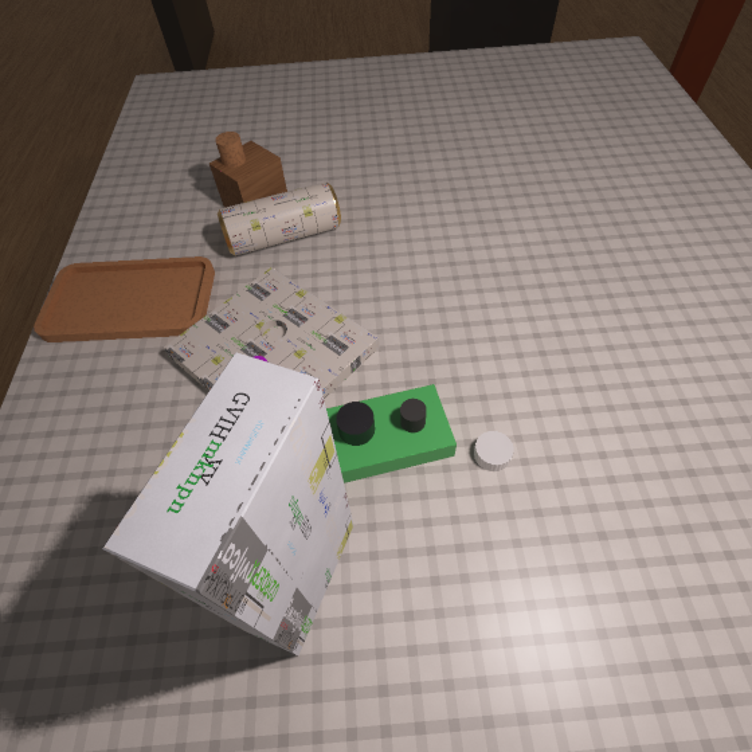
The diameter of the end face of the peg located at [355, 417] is 3.1 centimeters.
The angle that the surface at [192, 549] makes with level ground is 0 deg.
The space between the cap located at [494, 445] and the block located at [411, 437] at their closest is 1.7 centimeters.
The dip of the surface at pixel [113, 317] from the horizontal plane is 0 deg.
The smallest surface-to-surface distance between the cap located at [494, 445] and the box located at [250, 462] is 11.7 centimeters.
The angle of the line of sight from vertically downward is 34 deg.
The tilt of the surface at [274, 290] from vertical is 90 deg.
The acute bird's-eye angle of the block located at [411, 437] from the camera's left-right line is 14 deg.
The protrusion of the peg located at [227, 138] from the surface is 2.7 centimeters.
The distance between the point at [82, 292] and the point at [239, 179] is 21.8 centimeters.
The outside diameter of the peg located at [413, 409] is 2.2 centimeters.
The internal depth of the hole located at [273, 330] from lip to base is 1.0 centimeters.
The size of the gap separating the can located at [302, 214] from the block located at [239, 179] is 0.9 centimeters.
